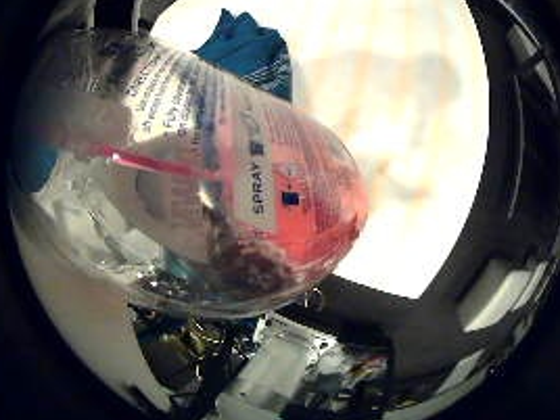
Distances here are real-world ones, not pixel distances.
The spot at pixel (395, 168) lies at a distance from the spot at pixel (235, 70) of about 12.6 inches.
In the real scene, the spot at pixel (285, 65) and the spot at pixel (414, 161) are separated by 9.9 inches, point to point.
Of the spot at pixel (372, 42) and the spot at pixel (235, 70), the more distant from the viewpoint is the spot at pixel (235, 70).
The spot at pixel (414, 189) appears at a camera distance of 7.0 inches.
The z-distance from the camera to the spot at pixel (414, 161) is 6.6 inches.
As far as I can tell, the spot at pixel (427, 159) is 6.2 inches from the camera.
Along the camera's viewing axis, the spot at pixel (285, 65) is 6.8 inches out.
